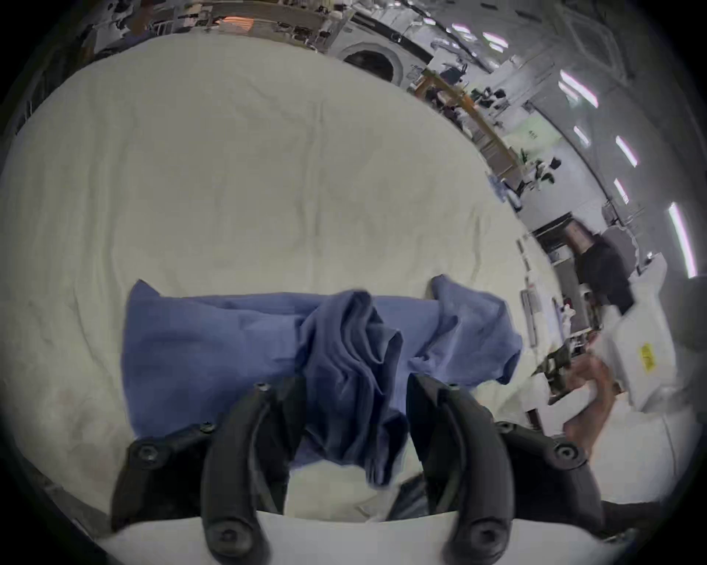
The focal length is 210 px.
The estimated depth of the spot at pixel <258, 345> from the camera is 125 millimeters.
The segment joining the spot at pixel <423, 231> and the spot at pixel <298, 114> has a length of 260 millimeters.
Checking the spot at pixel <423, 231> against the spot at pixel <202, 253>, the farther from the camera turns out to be the spot at pixel <423, 231>.
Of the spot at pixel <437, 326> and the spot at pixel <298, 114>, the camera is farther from the spot at pixel <298, 114>.
